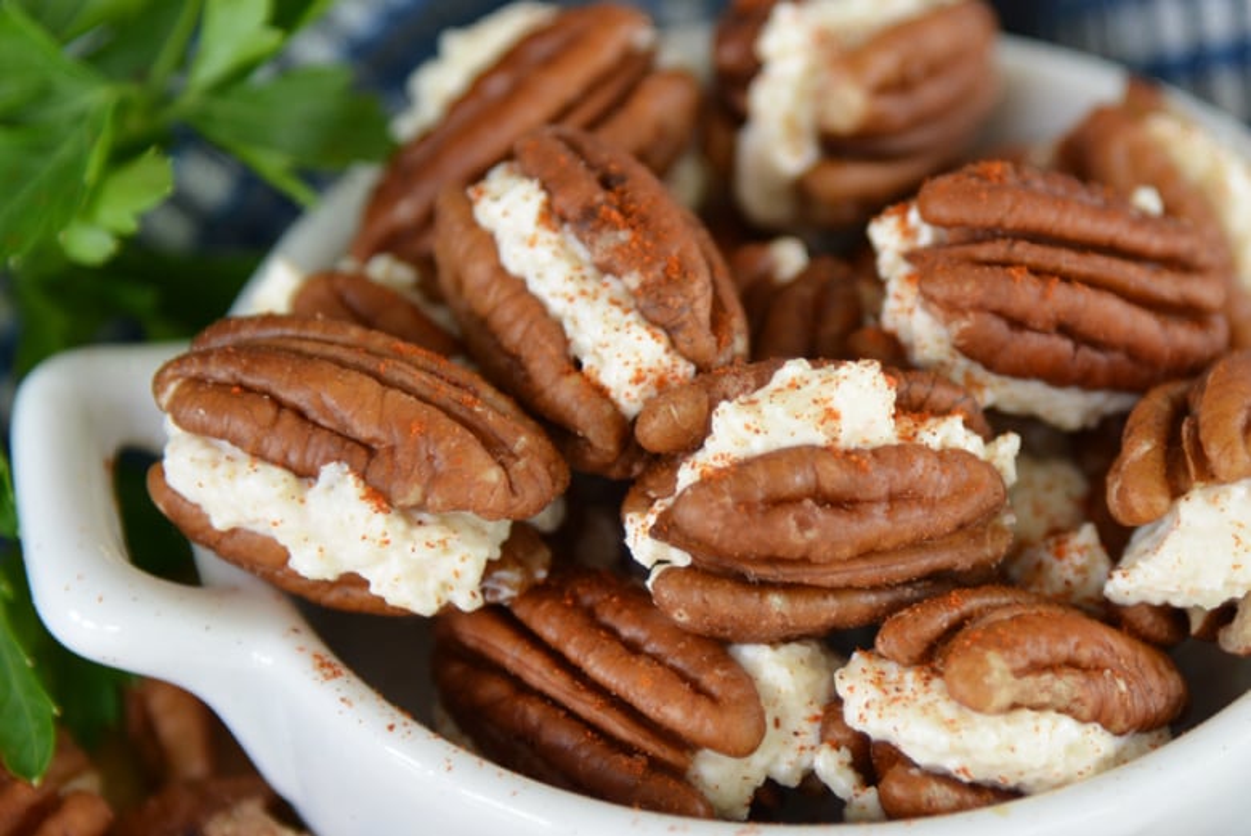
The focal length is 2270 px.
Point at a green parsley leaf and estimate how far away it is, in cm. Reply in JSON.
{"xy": [294, 124], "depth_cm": 22.4}
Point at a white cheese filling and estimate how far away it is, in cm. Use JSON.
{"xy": [810, 424], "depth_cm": 17.3}
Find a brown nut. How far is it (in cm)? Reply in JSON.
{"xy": [364, 435], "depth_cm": 17.7}
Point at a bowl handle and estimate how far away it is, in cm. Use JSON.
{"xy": [100, 560], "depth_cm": 18.3}
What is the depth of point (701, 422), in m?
0.175
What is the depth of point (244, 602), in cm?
18.6
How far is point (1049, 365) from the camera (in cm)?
18.8
